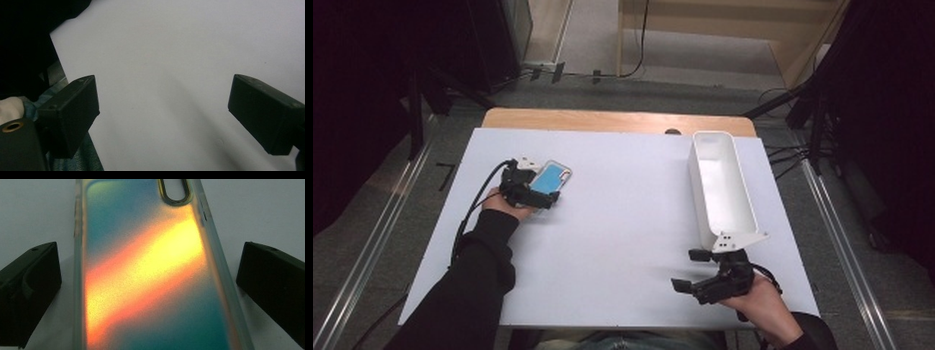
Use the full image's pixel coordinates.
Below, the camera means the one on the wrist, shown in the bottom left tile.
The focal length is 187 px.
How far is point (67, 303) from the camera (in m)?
0.089
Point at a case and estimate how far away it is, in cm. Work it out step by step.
Pixel: (149, 250)
Edges: (74, 250), (222, 250)
Size in the image = 222 - 74 = 148 px
Actual size: about 8.2 cm
Depth = focal length * actual size / size in the image = 187 * 8.2 / 148 = 10.4 cm
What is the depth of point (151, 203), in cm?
11.6
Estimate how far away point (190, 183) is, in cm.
12.3
